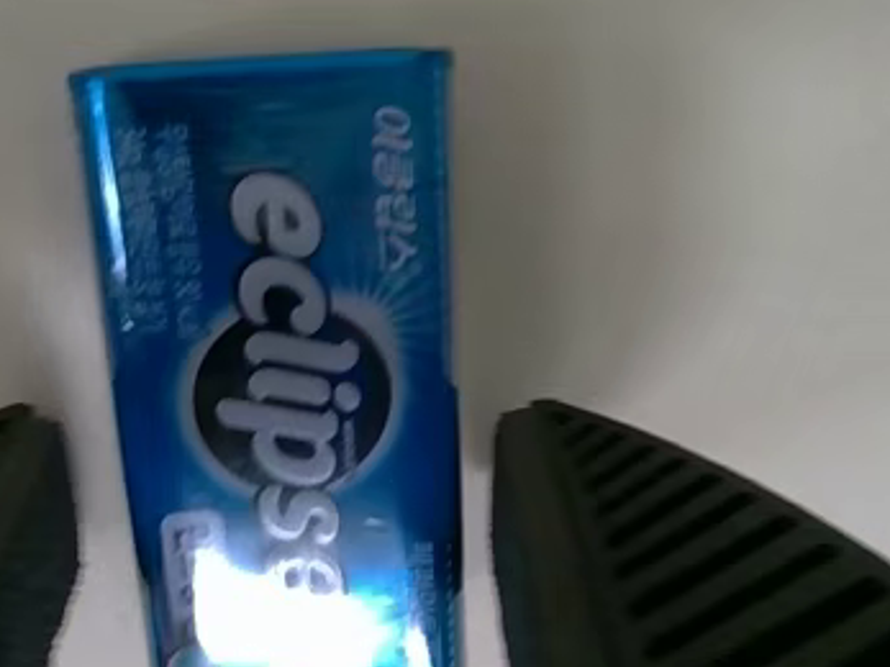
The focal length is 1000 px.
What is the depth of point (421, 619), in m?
0.115
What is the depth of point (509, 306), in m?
0.124
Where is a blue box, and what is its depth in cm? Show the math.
Pixel: (268, 193)
Opposite edges: (117, 399), (452, 378)
Size in pixels = √((452 − 117)² + (399 − 378)²) = 336 px
Real size ≈ 3.5 cm
Distance from the camera = focal length × real size / size in pixels = 1000 × 3.5 / 336 = 10.4 cm
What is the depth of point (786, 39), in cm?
11.8
